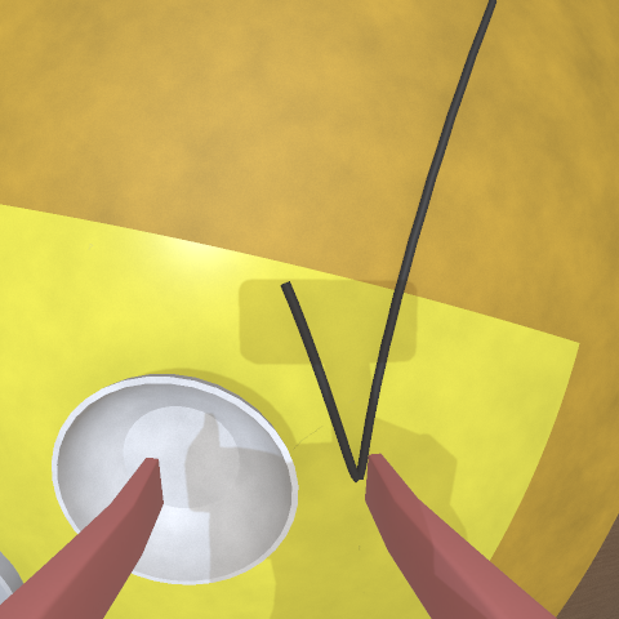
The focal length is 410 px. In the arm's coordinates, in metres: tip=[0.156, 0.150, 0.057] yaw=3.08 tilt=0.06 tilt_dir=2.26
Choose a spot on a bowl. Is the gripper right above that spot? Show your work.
Bowl: pixel (200, 472)
Going straight down, the gripper lands at: (257, 412)
Gap right in the picture ≈ -0.030 m
Gap up in the picture ≈ -0.051 m
Picture right, in the arm's axes = (cos(yaw), sin(yaw)) = (cos(3.08), sin(3.08)) = (-0.998, 0.062)
Picture up, in the arm's axes = (-sin(yaw), cos(yaw)) = (-0.062, -0.998)
Move = gap right × picture right + gap up × picture up = -0.030 × (-0.998, 0.062) + (-0.051) × (-0.062, -0.998) = (0.033, 0.049) m
Goal = tip + move = (0.156, 0.150) + (0.033, 0.049) = (0.189, 0.199) m
Length of the move = √(0.033² + 0.049²) = 0.059 m
Lined up (within 0.02 m)? 0.059 ≥ 0.02, so no
